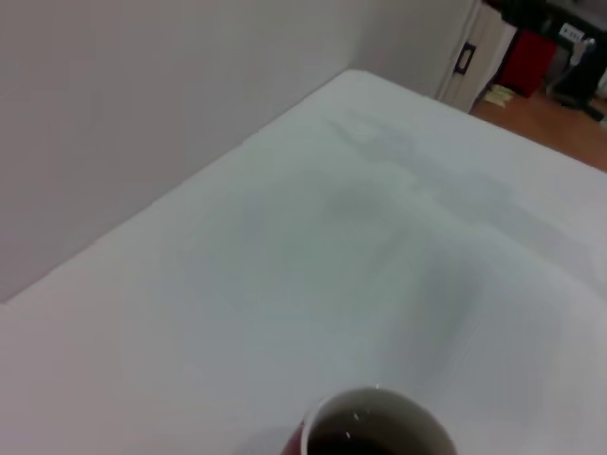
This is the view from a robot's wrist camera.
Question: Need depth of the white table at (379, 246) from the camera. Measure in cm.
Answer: 52.2 centimetres

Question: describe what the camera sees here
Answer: A mostly bare white tabletop beside a pale wall, with the rim of a cup-like object at the bottom edge and some dark and red items on a brown floor in the top right.

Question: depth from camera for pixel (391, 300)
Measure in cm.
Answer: 47.3 centimetres

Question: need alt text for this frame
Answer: White tabletop with a cup-like object at the bottom edge.

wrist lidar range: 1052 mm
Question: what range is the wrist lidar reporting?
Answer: 1052 mm

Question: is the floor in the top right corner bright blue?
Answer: No, it's brown.

